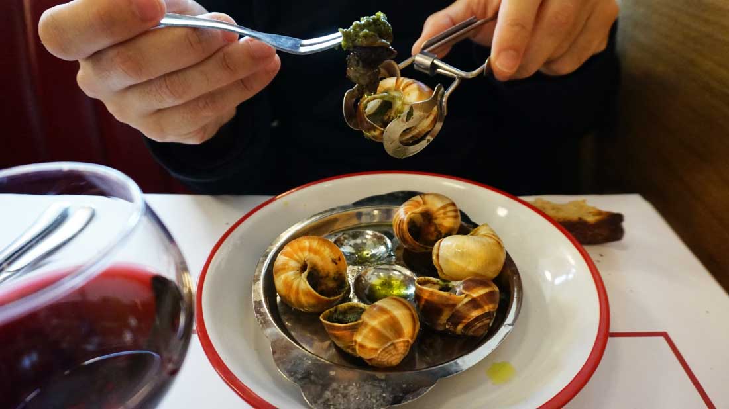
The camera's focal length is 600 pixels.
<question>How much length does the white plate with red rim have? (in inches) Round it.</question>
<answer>9 in.</answer>
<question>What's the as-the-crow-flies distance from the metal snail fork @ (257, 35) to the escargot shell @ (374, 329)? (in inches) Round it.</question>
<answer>6 in.</answer>
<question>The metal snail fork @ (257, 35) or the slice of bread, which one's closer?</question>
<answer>The metal snail fork.</answer>
